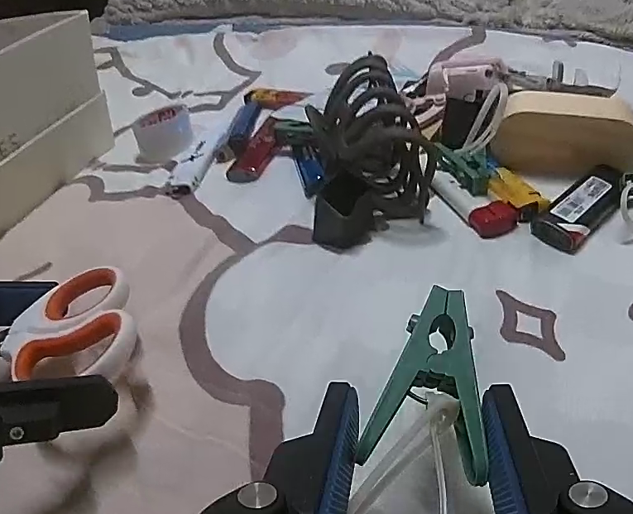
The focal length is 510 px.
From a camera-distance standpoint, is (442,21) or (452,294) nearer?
(452,294)

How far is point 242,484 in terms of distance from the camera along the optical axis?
0.475 ft

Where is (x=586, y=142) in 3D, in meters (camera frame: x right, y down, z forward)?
(0.144, -0.064, 0.245)

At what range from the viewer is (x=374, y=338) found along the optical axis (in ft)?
0.60

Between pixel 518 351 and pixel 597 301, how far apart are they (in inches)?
1.79

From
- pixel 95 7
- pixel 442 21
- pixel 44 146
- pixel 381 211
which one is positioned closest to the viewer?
pixel 381 211

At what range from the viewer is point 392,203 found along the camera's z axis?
0.24 meters

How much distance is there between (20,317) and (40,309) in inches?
0.47

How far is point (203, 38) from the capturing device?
0.52m

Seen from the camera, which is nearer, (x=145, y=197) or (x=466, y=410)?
(x=466, y=410)

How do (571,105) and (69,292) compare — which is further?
(571,105)

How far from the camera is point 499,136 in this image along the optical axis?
26.1cm

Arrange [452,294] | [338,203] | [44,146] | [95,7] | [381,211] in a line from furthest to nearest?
[95,7] → [44,146] → [381,211] → [338,203] → [452,294]

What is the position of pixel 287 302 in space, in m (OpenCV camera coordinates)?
(-0.012, 0.018, 0.206)

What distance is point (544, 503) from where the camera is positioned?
0.230ft

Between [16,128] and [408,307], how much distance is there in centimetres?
29.7

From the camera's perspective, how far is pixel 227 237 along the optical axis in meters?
0.25

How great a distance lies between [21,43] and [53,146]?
83 millimetres

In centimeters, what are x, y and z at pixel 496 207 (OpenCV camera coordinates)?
(8.4, -2.4, 23.0)

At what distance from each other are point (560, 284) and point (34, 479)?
222 mm

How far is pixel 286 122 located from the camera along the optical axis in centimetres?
31.7

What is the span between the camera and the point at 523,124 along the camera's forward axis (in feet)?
0.82

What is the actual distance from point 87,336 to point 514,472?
147mm
